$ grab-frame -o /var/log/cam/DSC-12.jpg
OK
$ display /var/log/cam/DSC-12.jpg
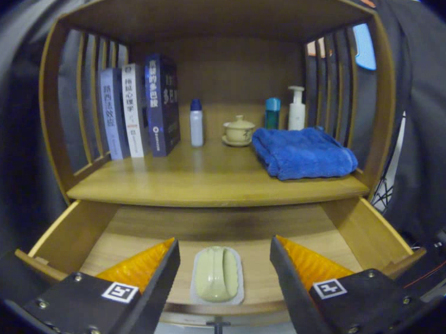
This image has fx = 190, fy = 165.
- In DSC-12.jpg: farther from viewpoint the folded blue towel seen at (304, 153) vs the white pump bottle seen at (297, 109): the white pump bottle
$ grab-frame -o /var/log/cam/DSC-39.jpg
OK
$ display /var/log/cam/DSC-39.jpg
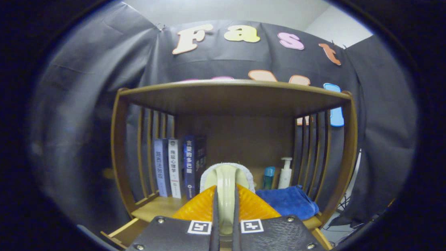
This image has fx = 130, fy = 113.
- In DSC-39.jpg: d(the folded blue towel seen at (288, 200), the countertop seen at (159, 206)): 40.5 cm
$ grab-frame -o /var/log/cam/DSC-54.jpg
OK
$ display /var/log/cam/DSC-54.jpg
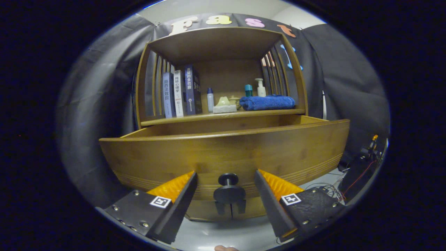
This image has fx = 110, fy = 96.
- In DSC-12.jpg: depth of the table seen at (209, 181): 31.0 cm
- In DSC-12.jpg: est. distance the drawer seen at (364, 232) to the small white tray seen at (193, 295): 28.8 cm
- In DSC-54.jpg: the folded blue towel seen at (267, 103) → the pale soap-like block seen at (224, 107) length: 14.0 cm
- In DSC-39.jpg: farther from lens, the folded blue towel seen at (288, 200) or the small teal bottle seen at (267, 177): the small teal bottle
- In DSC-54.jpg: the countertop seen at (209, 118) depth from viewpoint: 28.9 cm
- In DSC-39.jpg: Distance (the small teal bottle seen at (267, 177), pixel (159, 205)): 40.2 cm
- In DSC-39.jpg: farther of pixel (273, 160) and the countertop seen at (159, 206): pixel (273, 160)
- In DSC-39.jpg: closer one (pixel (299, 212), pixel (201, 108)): pixel (299, 212)
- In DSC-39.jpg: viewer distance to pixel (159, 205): 31.4 cm
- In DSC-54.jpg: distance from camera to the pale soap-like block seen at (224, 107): 31.6 cm
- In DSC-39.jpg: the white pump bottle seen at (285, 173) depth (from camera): 42.9 cm
